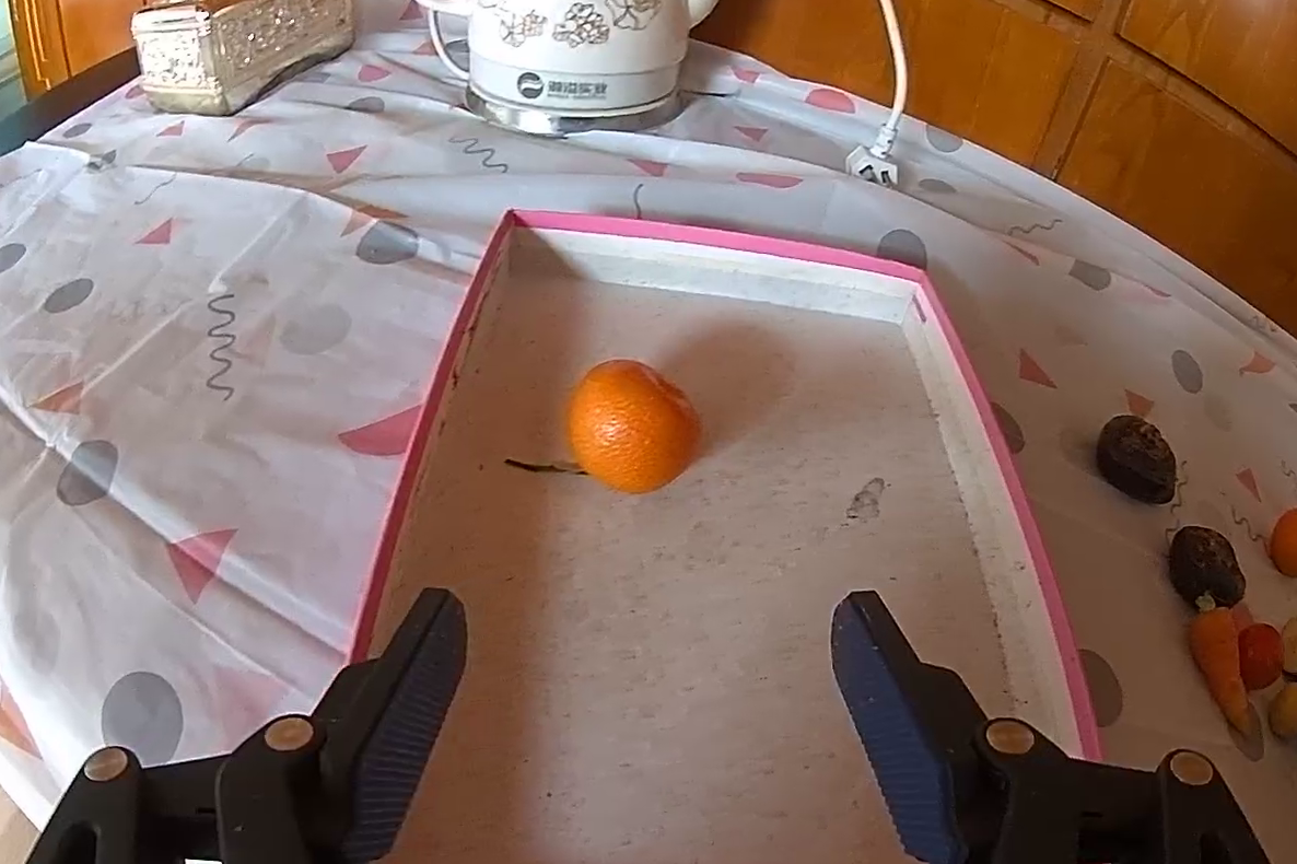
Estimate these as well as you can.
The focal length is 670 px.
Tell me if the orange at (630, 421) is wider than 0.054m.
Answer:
No.
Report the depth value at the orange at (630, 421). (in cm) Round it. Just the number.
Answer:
18
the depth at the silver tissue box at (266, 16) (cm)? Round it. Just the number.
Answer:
38
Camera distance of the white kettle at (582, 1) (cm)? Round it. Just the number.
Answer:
33
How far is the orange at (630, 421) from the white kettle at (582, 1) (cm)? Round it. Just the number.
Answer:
28
